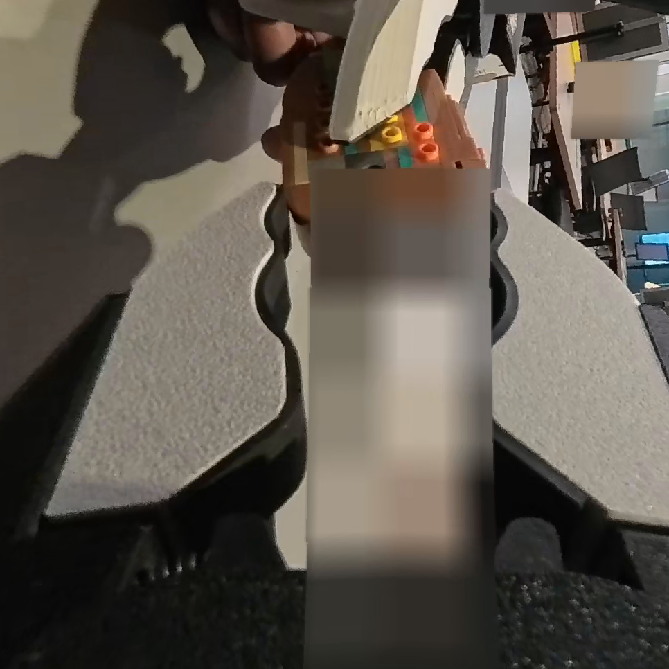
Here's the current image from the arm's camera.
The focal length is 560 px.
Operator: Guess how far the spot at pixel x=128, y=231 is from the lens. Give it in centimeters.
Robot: 19.9 centimeters
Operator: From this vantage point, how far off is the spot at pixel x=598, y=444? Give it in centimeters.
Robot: 7.1 centimeters
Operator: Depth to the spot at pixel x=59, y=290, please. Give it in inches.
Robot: 7.1 inches
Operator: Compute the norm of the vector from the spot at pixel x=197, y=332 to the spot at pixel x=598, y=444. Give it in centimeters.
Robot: 5.9 centimeters
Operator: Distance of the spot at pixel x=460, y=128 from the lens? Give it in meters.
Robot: 0.135 meters
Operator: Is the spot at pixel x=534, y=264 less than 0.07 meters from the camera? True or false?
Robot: false
